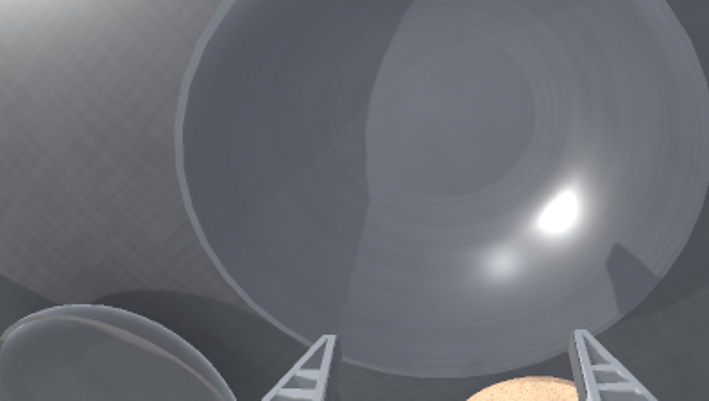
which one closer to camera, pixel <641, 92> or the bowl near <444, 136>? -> Pixel <641, 92>.
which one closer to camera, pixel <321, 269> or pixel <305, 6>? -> Pixel <305, 6>.
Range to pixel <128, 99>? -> About 10.4 in.
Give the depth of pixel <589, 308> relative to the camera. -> About 9.2 in.
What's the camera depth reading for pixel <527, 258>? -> About 10.2 in.
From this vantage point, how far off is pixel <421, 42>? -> About 9.2 in.
